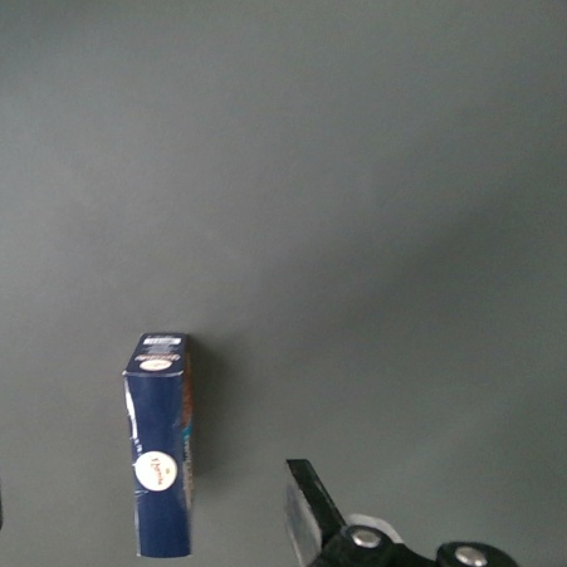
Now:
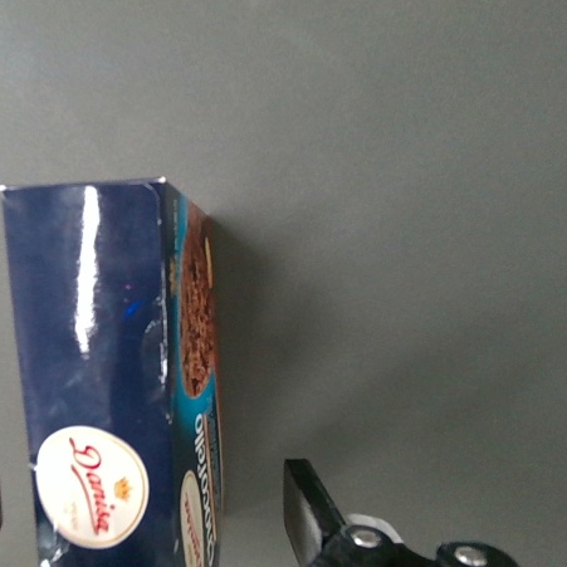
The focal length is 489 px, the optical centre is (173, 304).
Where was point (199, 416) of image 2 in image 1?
[186, 436]
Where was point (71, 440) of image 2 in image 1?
[150, 456]
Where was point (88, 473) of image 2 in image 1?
[156, 466]
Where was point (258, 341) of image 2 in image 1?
[214, 394]
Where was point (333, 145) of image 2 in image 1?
[250, 299]
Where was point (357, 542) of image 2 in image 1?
on the gripper
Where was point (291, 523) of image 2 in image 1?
on the gripper
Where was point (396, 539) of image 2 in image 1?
on the gripper
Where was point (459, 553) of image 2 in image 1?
on the gripper
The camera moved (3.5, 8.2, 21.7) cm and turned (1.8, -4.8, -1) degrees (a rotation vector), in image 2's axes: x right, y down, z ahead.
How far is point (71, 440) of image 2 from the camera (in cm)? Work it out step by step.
Same point in image 1: (150, 456)
Lens distortion: small
Without the rotation = (150, 456) rotated by (-1.8, 4.8, 1) degrees = (188, 473)
Disparity in x = 188 - 71 = 117 px
Pixels from centre = 188 - 173 = 15 px
Depth = (focal length × move right - pixels from centre × move ahead) / disparity = (489 × 3.5 - 15 × 21.7) / 117 = (1711.5 - 325.5) / 117 = 1386 / 117 = 11.8 cm
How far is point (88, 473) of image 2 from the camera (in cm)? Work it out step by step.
Same point in image 1: (156, 466)
Lens distortion: small
Without the rotation = (156, 466) rotated by (-1.8, 4.8, 1) degrees = (194, 483)
Disparity in x = 194 - 88 = 106 px
Pixels from centre = 194 - 173 = 21 px
Depth = (focal length × move right - pixels from centre × move ahead) / disparity = (489 × 3.5 - 21 × 21.7) / 106 = (1711.5 - 455.7) / 106 = 1255.8 / 106 = 11.8 cm
